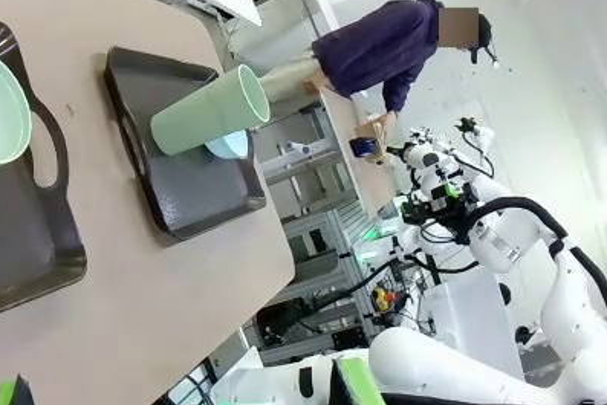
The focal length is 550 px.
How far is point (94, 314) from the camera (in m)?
0.571
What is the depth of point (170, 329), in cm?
68.8
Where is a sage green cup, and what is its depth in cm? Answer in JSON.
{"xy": [228, 104], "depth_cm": 73.5}
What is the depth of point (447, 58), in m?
4.469
